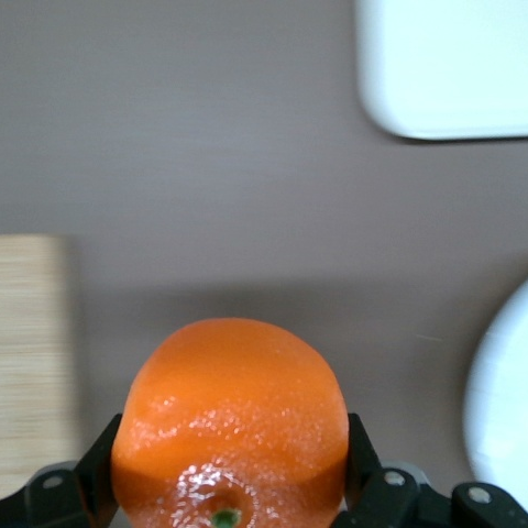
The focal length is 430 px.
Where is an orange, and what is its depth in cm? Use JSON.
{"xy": [231, 440], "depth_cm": 10.9}
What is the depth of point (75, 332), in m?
0.273
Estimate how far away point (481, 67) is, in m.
0.281
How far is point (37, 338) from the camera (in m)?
0.260
